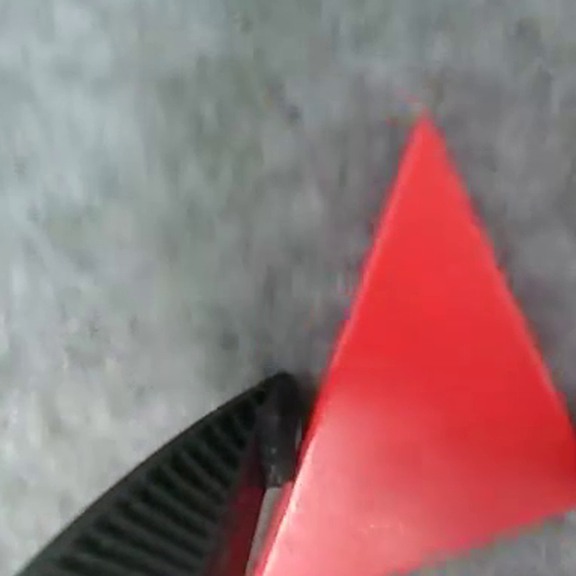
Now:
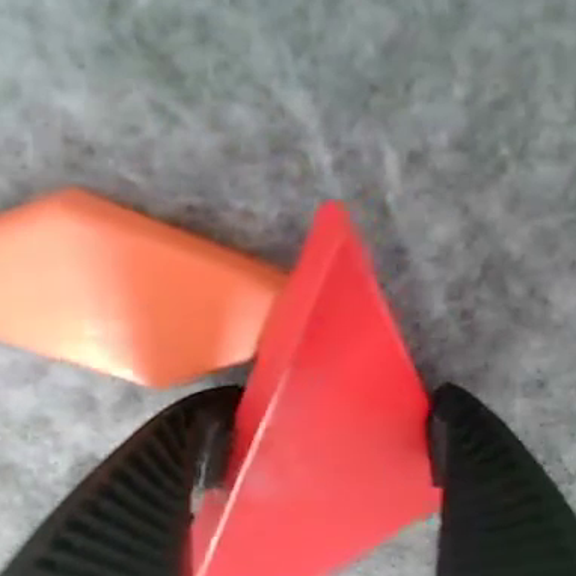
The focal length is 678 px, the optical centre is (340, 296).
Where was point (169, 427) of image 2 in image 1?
on the gripper
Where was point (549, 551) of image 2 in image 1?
on the gripper
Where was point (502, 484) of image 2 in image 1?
on the gripper
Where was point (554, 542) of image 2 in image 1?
on the gripper
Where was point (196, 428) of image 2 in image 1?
on the gripper
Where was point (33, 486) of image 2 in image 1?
out of view
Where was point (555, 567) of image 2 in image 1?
on the gripper
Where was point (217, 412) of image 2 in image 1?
on the gripper
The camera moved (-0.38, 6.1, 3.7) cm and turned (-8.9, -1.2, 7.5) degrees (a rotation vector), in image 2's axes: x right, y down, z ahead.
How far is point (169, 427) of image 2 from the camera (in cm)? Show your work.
Match in image 1: it moves with the camera, so can't triangulate
Estimated depth ≈ 10.6 cm
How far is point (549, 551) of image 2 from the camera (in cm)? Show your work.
Match in image 1: it moves with the camera, so can't triangulate
Estimated depth ≈ 8.7 cm
